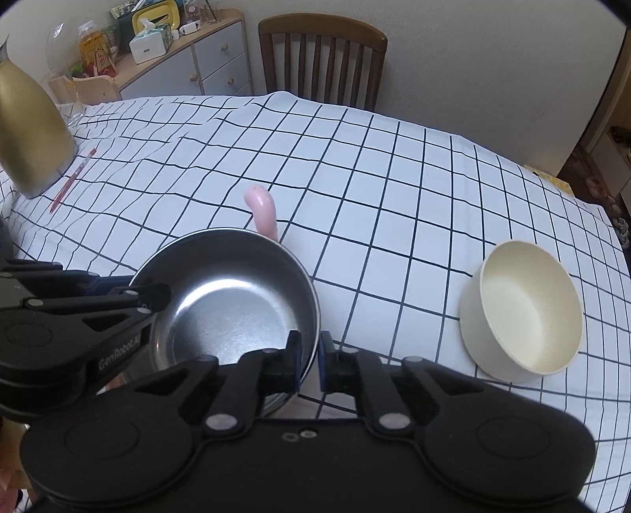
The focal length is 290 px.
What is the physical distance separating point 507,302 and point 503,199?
0.470 ft

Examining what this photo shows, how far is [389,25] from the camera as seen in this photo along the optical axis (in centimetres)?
65.4

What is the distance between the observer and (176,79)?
611 mm

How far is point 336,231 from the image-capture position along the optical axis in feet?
0.88

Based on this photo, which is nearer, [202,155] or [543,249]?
[543,249]

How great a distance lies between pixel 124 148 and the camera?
0.35 metres

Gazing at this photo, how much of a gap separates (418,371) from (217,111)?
1.448 feet

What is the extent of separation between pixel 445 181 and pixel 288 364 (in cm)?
29.9

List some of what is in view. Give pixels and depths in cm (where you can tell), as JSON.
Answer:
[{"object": "cream bowl", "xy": [525, 308], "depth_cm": 22.6}, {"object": "gold flask", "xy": [32, 130]}]

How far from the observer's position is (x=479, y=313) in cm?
17.5

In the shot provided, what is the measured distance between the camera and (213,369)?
0.08 m

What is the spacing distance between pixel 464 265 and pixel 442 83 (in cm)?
85.8

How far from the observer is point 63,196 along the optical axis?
0.31 metres

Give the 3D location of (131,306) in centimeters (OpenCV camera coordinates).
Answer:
(-8.4, 1.8, 11.9)

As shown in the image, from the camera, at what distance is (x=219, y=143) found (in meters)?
0.34

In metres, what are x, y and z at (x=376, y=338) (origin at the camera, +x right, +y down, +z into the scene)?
(0.052, 0.054, 0.219)

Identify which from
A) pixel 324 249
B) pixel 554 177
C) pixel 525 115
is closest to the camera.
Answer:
pixel 324 249

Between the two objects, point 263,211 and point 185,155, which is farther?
point 185,155
